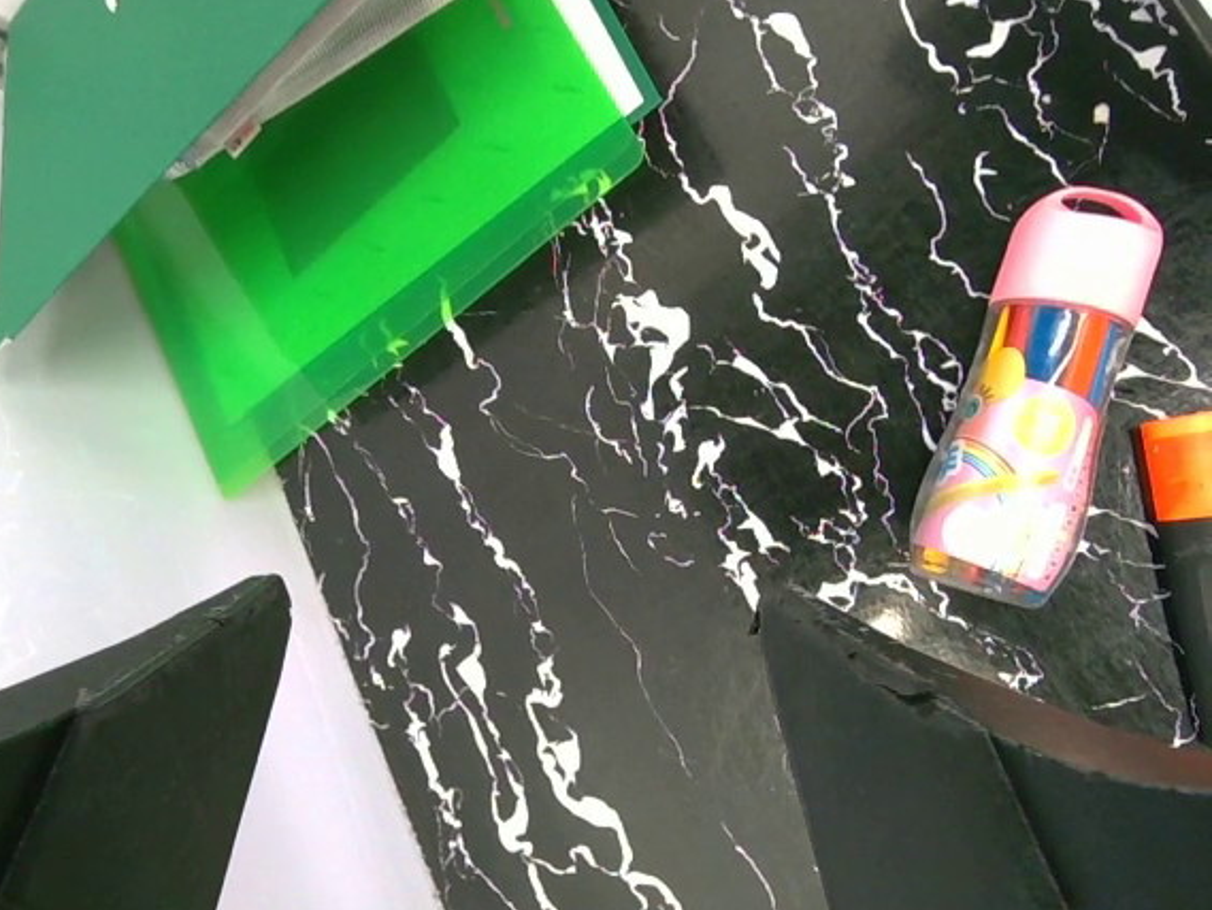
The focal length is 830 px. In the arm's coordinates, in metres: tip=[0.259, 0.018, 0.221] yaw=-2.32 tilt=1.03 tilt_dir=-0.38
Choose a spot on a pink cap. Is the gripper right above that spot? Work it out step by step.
Pink cap: pixel (1072, 258)
Where the gripper would land: (805, 571)
Offset right in the image ≈ 0.092 m
Offset up in the image ≈ 0.099 m
Image right, in the arm's axes = (cos(yaw), sin(yaw)) = (cos(-2.32), sin(-2.32)) = (-0.681, -0.732)
Image up, in the arm's axes = (-sin(yaw), cos(yaw)) = (0.732, -0.681)
Move = offset right * image right + offset up * image up = 0.092 * (-0.681, -0.732) + 0.099 * (0.732, -0.681) = (0.010, -0.135) m
New position = tip + move = (0.259, 0.018) + (0.010, -0.135) = (0.269, -0.117) m
Distance to move = sqrt(0.010^2 + (-0.135)^2) = 0.135 m
Lined up (within 0.02 m)? 0.135 >= 0.02, so no
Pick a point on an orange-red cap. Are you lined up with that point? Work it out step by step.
Orange-red cap: pixel (1176, 446)
Where the gripper would land: (805, 571)
Offset right in the image ≈ 0.119 m
Offset up in the image ≈ 0.042 m
Image right, in the arm's axes = (cos(yaw), sin(yaw)) = (cos(-2.32), sin(-2.32)) = (-0.681, -0.732)
Image up, in the arm's axes = (-sin(yaw), cos(yaw)) = (0.732, -0.681)
Move = offset right * image right + offset up * image up = 0.119 * (-0.681, -0.732) + 0.042 * (0.732, -0.681) = (-0.050, -0.116) m
New position = tip + move = (0.259, 0.018) + (-0.050, -0.116) = (0.209, -0.098) m
Distance to move = sqrt((-0.050)^2 + (-0.116)^2) = 0.126 m
Lined up (within 0.02 m)? 0.126 >= 0.02, so no
